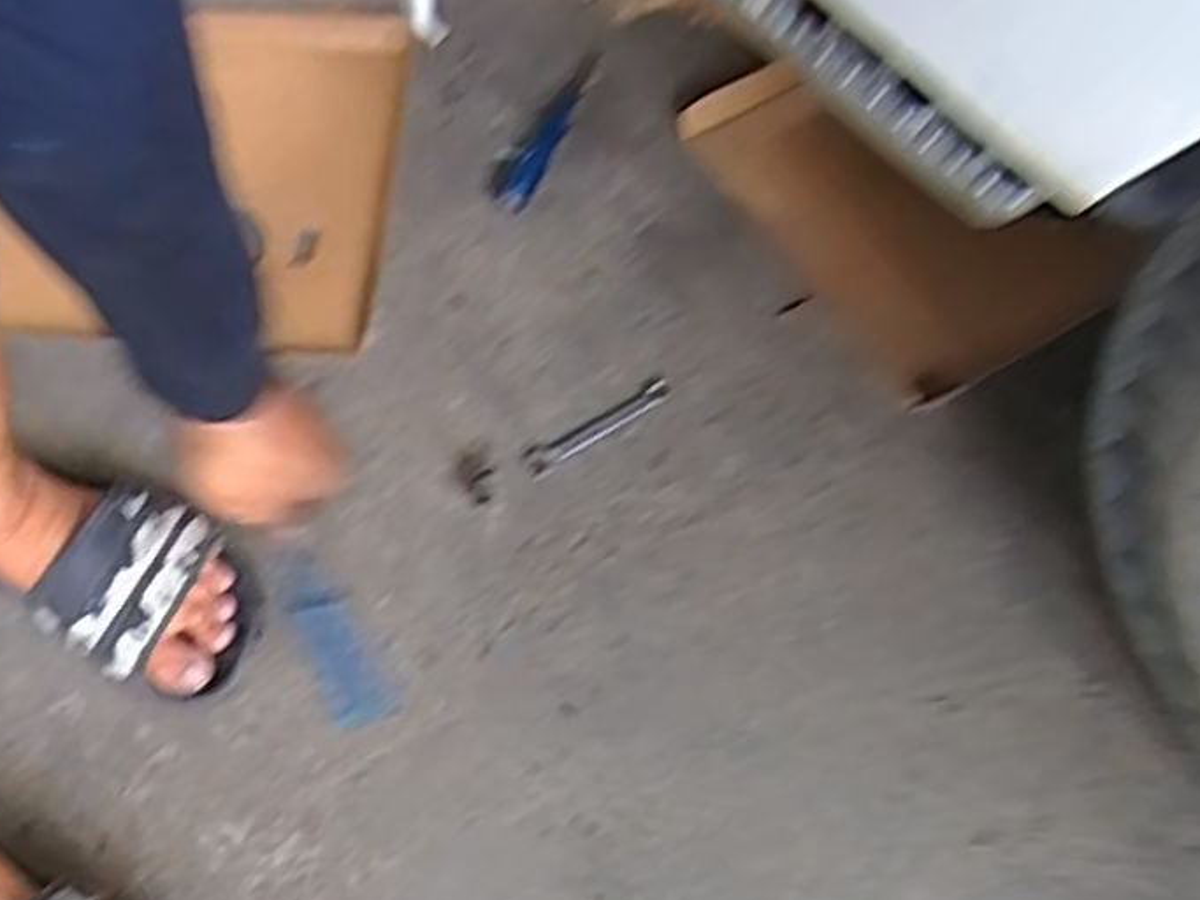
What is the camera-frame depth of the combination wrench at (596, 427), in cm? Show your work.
Opposite edges: (525, 467), (670, 386)
Physical size parallel to the image plane ≈ 12.7 cm
Size in pixels = √((670 − 525)² + (467 − 386)²) = 166 px
Focal length ≈ 1170 px
Distance from the camera = focal length × physical size / size in pixels = 1170 × 12.7 / 166 = 89.5 cm
